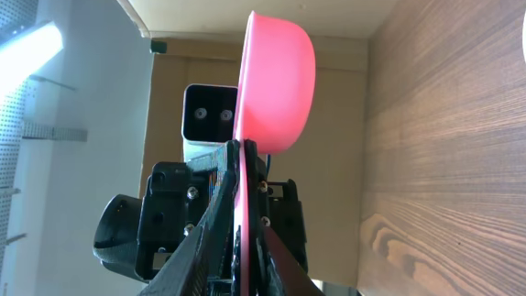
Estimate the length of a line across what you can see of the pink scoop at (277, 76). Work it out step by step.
Real size ≈ 6.5 cm
Opposite edges: (267, 153), (285, 21)
Size in the image = √((285 − 267)² + (153 − 21)²) = 133 px
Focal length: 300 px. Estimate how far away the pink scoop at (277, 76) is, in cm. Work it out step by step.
Depth = focal length × real size / size in the image = 300 × 6.5 / 133 = 14.7 cm
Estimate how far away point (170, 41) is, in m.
1.058
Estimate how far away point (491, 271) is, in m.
0.389
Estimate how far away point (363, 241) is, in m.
0.867
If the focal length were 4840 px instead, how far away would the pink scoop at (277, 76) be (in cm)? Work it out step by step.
Depth = focal length × real size / size in the image = 4840 × 6.5 / 133 = 236.5 cm
